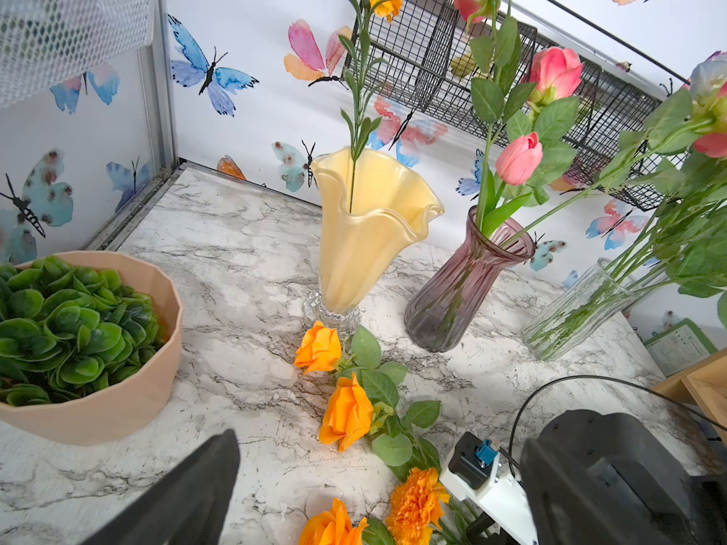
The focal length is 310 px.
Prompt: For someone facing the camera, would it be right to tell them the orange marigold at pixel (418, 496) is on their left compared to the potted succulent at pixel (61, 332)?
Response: yes

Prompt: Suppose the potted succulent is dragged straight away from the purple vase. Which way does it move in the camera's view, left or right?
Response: left

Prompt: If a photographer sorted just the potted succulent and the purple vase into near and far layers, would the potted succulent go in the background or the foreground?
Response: the foreground

